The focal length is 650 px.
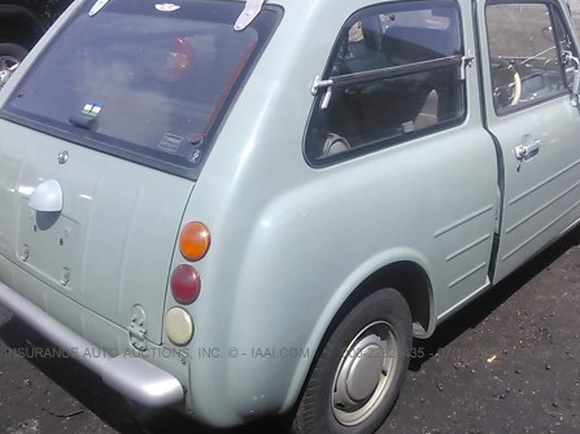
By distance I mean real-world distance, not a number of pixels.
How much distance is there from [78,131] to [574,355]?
109 inches

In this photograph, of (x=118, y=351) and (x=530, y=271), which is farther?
(x=530, y=271)

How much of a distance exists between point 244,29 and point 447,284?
146cm

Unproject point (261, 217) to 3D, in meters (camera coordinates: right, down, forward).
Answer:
(-0.09, 0.00, 2.21)

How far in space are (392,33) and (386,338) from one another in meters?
1.34

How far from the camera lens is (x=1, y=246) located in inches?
116

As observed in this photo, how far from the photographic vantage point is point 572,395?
3.15 metres

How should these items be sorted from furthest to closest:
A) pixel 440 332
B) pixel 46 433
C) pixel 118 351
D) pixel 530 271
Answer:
1. pixel 530 271
2. pixel 440 332
3. pixel 46 433
4. pixel 118 351

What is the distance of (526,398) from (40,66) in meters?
2.84

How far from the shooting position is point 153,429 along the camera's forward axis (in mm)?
2976

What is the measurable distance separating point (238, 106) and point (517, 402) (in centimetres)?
199

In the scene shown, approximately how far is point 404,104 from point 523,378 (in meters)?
1.56

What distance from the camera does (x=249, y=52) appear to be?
2417 millimetres

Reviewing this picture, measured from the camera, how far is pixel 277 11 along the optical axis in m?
2.45

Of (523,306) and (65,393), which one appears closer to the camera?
(65,393)

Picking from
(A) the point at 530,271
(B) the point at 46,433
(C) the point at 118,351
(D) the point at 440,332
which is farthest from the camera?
(A) the point at 530,271

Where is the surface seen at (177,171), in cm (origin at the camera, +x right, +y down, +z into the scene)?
(-39, -16, 232)

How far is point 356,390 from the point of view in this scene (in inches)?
107

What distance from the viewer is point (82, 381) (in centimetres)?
329

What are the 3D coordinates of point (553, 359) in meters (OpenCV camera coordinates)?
(1.42, 0.77, 3.45)

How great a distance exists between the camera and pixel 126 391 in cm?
227

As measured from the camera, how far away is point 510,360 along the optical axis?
3.44 metres

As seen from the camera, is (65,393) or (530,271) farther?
(530,271)
